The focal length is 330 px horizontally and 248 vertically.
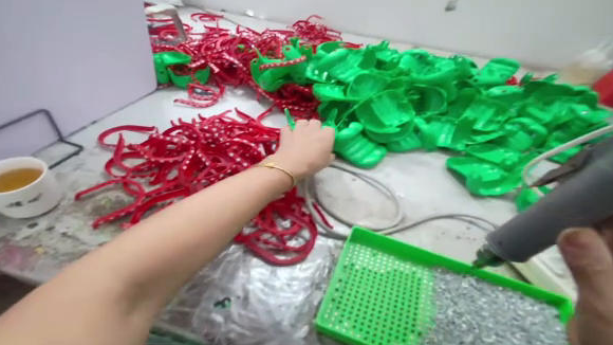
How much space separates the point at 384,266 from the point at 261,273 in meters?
0.150

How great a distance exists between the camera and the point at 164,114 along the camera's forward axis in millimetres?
603

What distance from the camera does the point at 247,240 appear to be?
16.73 inches

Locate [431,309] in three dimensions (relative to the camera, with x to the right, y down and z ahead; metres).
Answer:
(0.131, 0.193, 0.404)

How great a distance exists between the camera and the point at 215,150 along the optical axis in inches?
18.95

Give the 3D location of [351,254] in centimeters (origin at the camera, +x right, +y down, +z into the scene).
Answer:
(5.2, 13.1, 44.0)

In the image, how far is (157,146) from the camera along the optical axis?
50.4 centimetres

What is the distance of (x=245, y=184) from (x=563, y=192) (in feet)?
0.815

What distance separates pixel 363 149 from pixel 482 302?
0.310m

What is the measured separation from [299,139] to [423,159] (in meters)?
0.298

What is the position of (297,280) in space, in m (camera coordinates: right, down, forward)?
(-0.014, 0.163, 0.409)

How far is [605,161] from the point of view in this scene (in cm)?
21.8

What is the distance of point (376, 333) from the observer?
373 millimetres

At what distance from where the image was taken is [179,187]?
1.463ft

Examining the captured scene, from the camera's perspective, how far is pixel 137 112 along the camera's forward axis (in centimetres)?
60.1

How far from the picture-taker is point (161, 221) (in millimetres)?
252
